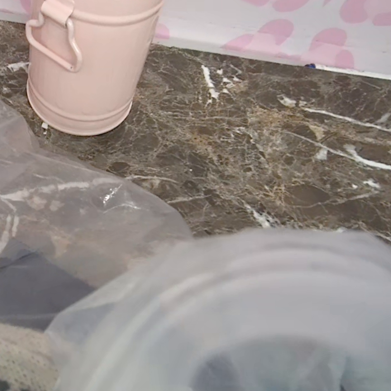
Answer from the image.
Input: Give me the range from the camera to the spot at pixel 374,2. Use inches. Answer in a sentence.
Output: The camera sees the spot at pixel 374,2 at a depth of 17.1 in.
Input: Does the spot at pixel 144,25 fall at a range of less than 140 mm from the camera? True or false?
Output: false
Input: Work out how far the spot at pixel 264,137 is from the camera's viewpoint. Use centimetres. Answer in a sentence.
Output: The depth of the spot at pixel 264,137 is 36.6 cm.
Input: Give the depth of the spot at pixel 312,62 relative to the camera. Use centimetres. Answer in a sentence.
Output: The estimated depth of the spot at pixel 312,62 from the camera is 47.0 cm.
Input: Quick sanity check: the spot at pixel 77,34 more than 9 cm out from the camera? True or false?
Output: true
